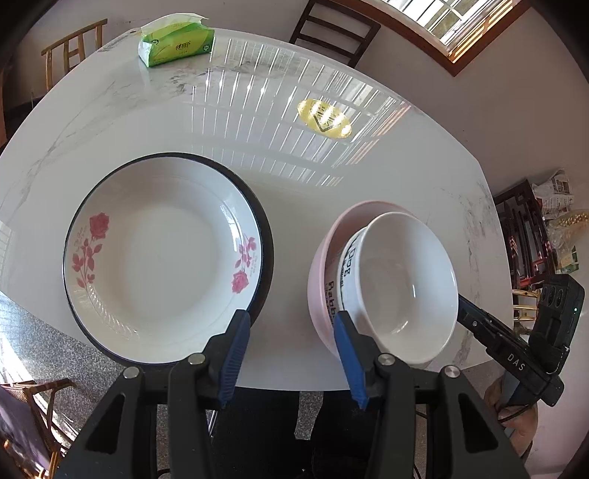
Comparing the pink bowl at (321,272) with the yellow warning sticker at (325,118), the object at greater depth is the yellow warning sticker.
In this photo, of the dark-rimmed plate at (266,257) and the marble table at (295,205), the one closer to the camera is the dark-rimmed plate.
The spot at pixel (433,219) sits 357 mm from the camera.
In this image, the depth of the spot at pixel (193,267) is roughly 183 mm.
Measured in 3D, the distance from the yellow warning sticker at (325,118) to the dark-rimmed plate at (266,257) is 280 mm.
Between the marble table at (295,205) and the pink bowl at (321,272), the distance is 131 mm.
